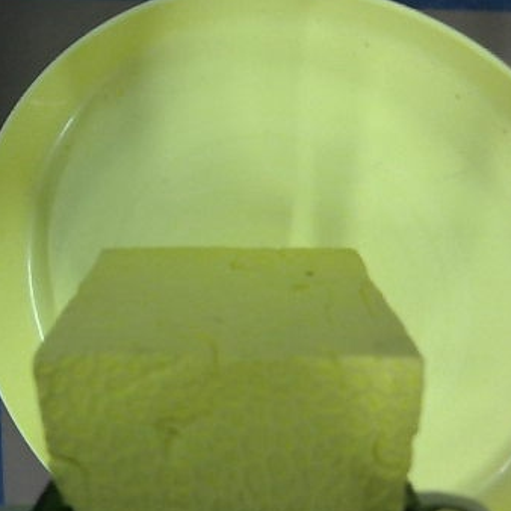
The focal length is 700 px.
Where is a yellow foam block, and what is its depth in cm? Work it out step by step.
Position in the image: (233, 411)
Edges: (40, 408), (421, 408)
Size in the image = 421 - 40 = 381 px
Actual size ≈ 6.1 cm
Distance = focal length × actual size / size in the image = 700 × 6.1 / 381 = 11.2 cm
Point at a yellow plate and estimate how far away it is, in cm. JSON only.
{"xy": [498, 238], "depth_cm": 18.8}
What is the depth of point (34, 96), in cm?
21.2
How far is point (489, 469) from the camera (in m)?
0.20
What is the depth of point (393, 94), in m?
0.19
